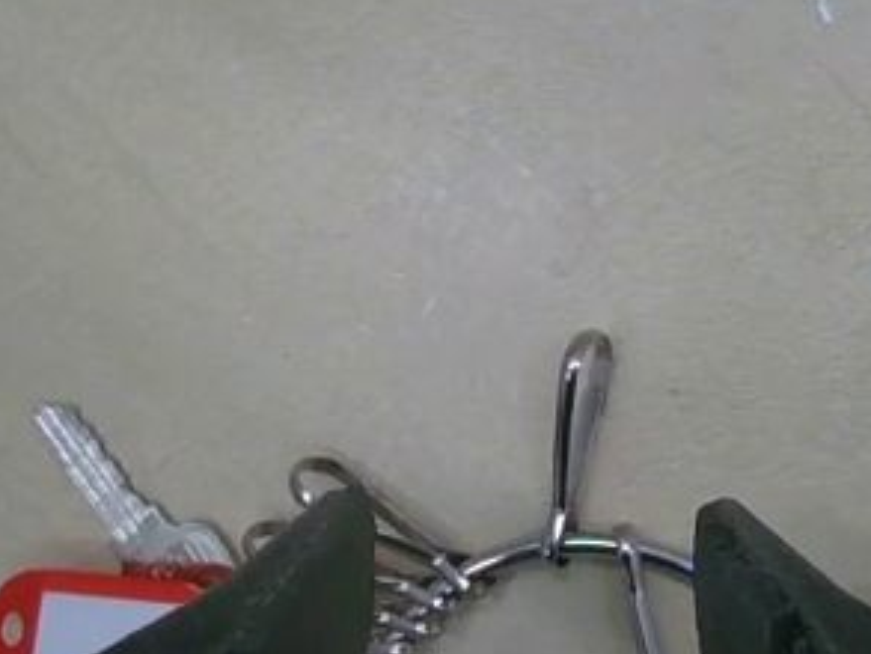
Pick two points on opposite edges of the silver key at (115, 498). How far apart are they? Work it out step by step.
Real size ≈ 3.7 cm
Opposite edges: (42, 435), (193, 564)
Size in pixels = √((193 - 42)² + (564 - 435)²) = 199 px
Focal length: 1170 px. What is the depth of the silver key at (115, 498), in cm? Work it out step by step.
Distance = focal length · real size / size in pixels = 1170 · 3.7 / 199 = 21.8 cm
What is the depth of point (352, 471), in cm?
20.3
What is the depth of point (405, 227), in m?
0.198
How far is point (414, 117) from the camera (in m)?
0.197
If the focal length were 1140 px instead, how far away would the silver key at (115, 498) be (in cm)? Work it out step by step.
Distance = focal length · real size / size in pixels = 1140 · 3.7 / 199 = 21.2 cm
